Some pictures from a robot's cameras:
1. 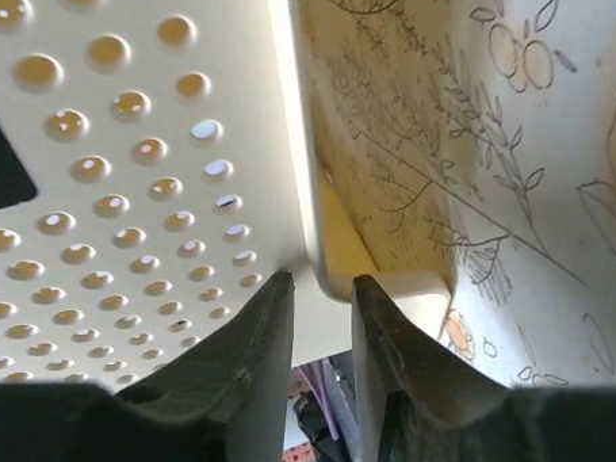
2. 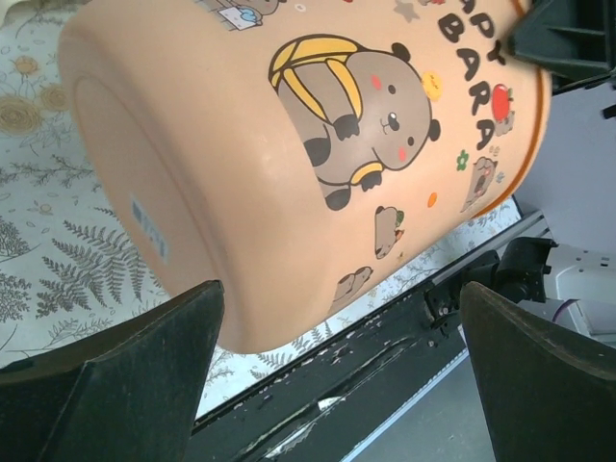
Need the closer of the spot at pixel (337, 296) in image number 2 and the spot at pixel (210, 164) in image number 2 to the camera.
The nearer one is the spot at pixel (210, 164) in image number 2.

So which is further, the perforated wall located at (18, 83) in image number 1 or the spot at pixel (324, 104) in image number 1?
It's the spot at pixel (324, 104) in image number 1.

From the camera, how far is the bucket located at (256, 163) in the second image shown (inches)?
6.2 inches or so.

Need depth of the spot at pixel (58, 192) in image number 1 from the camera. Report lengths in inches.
Estimated at 4.8 inches.

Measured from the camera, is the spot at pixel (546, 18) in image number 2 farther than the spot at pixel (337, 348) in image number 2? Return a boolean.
False

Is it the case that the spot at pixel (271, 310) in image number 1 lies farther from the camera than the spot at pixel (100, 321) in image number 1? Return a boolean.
False

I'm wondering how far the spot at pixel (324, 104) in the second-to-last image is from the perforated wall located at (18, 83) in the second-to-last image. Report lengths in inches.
Somewhere around 6.8 inches.

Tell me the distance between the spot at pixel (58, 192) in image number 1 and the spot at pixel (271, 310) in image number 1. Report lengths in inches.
Approximately 2.0 inches.

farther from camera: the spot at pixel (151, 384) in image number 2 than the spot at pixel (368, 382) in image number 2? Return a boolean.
False

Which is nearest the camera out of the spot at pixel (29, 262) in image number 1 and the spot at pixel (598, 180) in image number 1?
I'd say the spot at pixel (598, 180) in image number 1.

